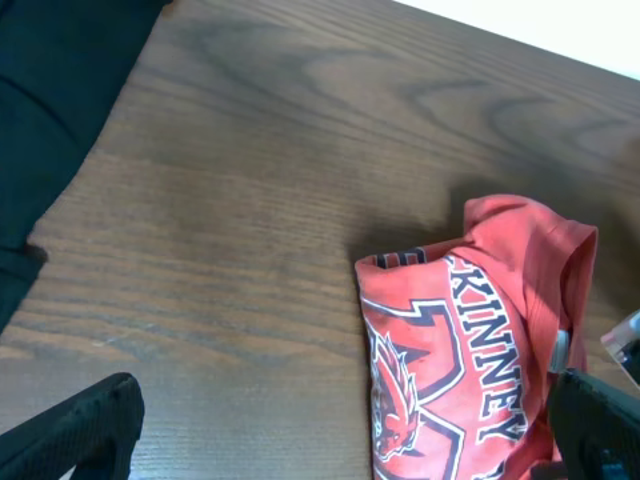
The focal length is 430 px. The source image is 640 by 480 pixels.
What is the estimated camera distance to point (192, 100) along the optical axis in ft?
1.144

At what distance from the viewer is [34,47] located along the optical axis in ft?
1.030

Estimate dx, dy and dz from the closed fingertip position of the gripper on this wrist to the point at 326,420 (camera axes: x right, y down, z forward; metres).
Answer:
(0.000, 0.102, 0.230)

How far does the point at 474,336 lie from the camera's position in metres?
0.298

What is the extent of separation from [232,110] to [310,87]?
7.3 cm

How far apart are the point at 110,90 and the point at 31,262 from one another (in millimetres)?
135

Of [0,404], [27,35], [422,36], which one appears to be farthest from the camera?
[422,36]

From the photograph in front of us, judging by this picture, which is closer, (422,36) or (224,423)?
(224,423)

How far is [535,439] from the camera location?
1.034 ft

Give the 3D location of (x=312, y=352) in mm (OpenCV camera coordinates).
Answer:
(-5, 86, 333)

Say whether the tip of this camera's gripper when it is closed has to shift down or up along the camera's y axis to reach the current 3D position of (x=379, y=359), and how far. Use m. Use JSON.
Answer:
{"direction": "down", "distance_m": 0.050}

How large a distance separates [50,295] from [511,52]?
488 mm

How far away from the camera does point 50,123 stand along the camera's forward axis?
1.011 feet

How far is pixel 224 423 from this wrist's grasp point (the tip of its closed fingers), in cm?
24.1

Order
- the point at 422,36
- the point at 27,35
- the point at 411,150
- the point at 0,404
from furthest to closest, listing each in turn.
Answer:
the point at 422,36 > the point at 411,150 > the point at 27,35 > the point at 0,404

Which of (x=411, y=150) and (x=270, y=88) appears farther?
(x=411, y=150)

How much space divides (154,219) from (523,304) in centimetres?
28.1

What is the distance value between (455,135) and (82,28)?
12.77 inches

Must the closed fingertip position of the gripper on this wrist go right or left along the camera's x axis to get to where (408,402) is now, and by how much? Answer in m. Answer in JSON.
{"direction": "right", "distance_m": 0.054}

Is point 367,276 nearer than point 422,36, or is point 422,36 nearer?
point 367,276

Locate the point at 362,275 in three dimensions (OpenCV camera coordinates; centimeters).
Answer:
(3.1, 2.6, 31.3)

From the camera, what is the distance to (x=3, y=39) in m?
0.309

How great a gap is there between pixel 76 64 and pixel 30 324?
0.604 ft

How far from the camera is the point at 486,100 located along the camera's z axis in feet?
1.434

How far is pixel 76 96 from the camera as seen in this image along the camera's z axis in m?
0.318

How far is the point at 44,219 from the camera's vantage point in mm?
301

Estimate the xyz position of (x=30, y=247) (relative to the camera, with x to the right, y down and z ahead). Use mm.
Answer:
(-190, 5, 295)
